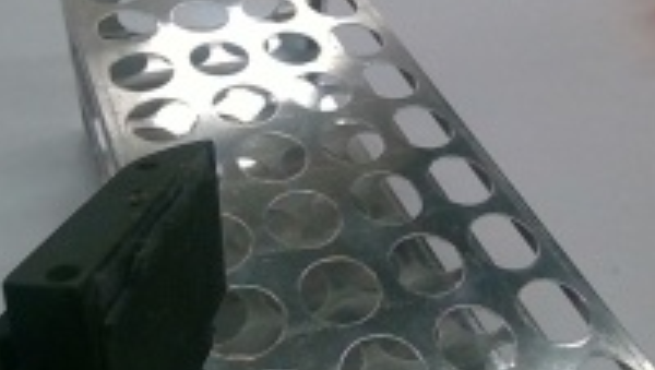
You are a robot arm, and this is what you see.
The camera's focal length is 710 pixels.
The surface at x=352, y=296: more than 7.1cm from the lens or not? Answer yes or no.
Yes.
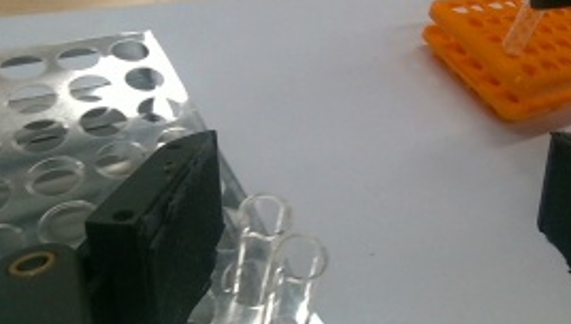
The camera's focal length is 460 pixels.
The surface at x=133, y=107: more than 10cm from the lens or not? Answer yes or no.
Yes.
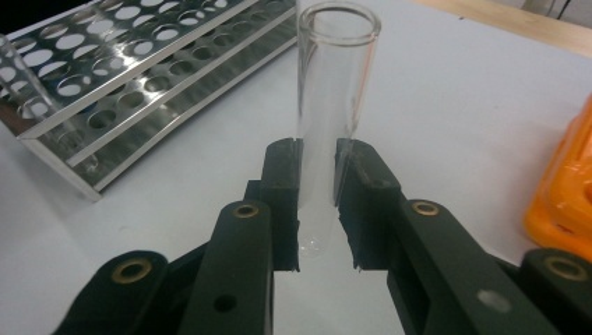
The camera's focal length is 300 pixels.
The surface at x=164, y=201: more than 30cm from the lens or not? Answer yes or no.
No.
